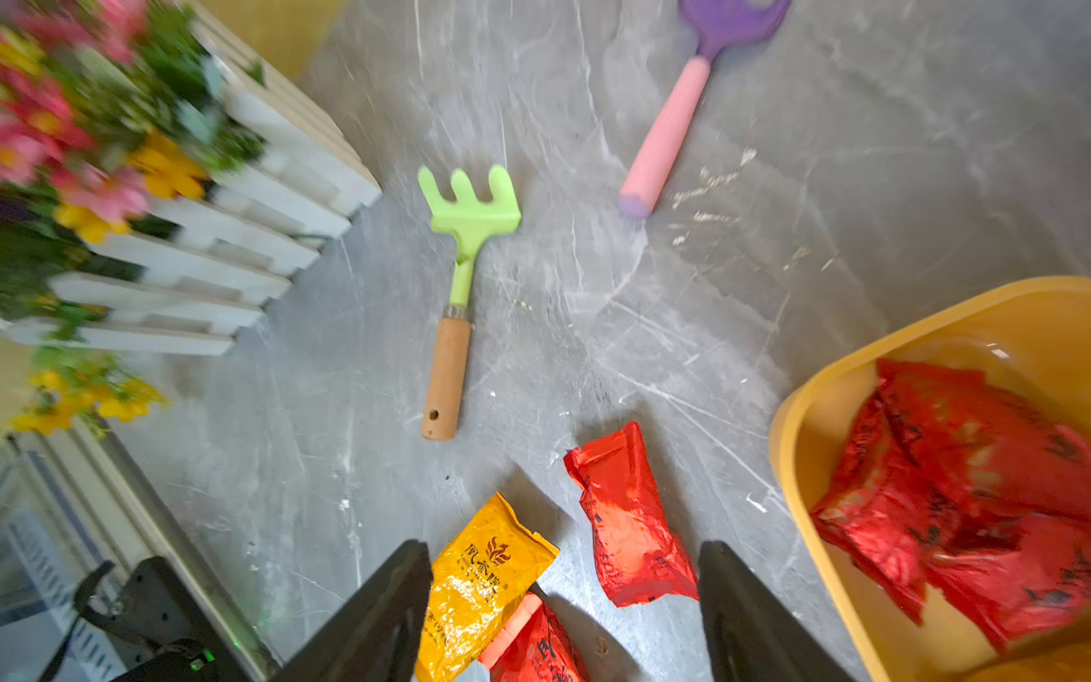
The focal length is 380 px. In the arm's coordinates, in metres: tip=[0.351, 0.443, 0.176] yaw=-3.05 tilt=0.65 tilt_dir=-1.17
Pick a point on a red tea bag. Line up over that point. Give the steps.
Red tea bag: pixel (642, 560)
Going straight down, the gripper lands at: (610, 471)
Offset right in the image ~ 0.018 m
Offset up in the image ~ -0.045 m
Image right, in the arm's axes = (cos(yaw), sin(yaw)) = (cos(-3.05), sin(-3.05)) = (-0.996, -0.091)
Image up, in the arm's axes = (-sin(yaw), cos(yaw)) = (0.091, -0.996)
Move = offset right * image right + offset up * image up = 0.018 * (-0.996, -0.091) + (-0.045) * (0.091, -0.996) = (-0.022, 0.043) m
New position = tip + move = (0.351, 0.443) + (-0.022, 0.043) = (0.329, 0.486) m
Distance to move = sqrt((-0.022)**2 + 0.043**2) = 0.048 m
Lined up before moving (within 0.02 m)? 0.048 >= 0.02, so no
